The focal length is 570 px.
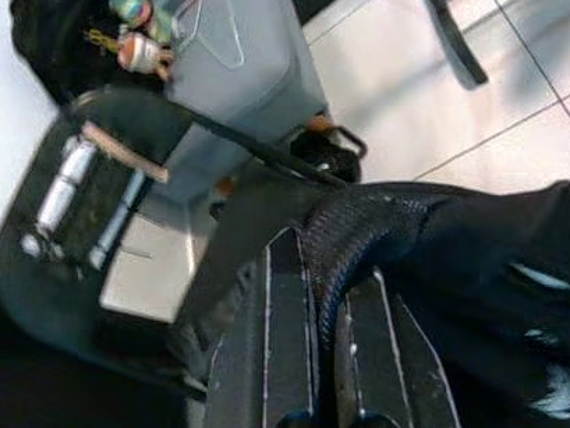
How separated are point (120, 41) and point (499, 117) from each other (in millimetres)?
753

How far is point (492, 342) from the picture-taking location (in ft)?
0.377

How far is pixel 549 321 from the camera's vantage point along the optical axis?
0.377 feet

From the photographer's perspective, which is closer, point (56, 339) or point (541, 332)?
point (541, 332)

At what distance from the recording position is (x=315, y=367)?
6.6 cm

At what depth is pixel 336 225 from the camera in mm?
87

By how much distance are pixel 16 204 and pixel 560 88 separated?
941 millimetres

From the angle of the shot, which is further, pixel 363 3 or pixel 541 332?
pixel 363 3

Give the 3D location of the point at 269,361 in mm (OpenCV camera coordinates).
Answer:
(-2, 17, 65)

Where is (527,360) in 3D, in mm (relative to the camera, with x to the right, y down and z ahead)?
(48, 29, 117)

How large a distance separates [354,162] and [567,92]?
16.71 inches

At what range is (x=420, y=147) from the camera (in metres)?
1.159

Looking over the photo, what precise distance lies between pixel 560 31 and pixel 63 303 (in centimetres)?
99.0

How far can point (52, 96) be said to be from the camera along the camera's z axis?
3.789ft

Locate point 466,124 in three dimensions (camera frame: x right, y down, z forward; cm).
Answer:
(35.6, -17.7, 111.5)

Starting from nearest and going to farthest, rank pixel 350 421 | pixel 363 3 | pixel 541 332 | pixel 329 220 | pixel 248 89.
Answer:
pixel 350 421, pixel 329 220, pixel 541 332, pixel 248 89, pixel 363 3

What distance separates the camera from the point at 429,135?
115.3 centimetres

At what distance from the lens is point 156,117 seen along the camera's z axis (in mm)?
817

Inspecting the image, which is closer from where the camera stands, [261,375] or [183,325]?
[261,375]

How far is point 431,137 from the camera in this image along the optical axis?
1.150 meters

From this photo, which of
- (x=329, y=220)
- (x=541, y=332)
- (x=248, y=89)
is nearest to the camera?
(x=329, y=220)
